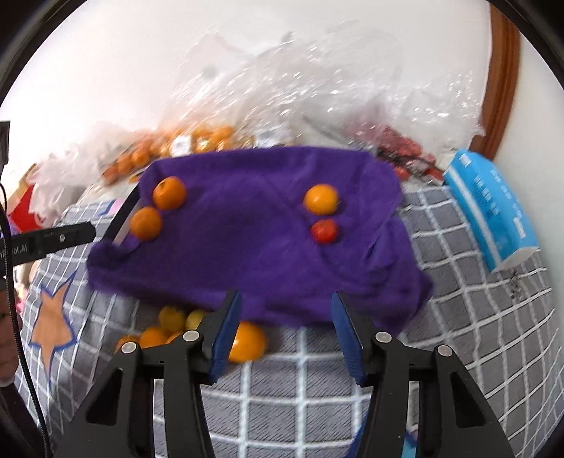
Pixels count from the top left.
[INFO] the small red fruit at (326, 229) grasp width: 2.5 centimetres.
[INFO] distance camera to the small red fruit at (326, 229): 19.6 centimetres.
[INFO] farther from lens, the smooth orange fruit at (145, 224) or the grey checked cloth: The smooth orange fruit.
